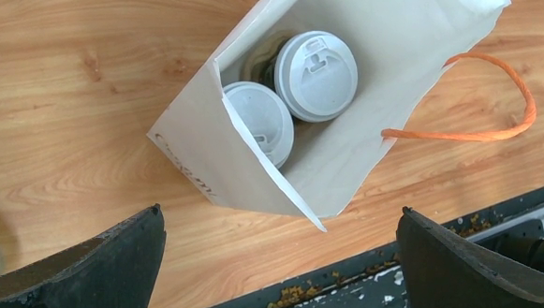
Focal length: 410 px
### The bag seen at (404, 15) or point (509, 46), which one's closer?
bag seen at (404, 15)

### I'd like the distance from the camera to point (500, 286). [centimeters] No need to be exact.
8

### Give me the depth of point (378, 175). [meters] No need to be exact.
0.56

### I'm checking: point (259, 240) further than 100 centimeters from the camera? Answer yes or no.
no

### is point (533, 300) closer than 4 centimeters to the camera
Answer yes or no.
no

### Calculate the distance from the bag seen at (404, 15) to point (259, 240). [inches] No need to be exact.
11

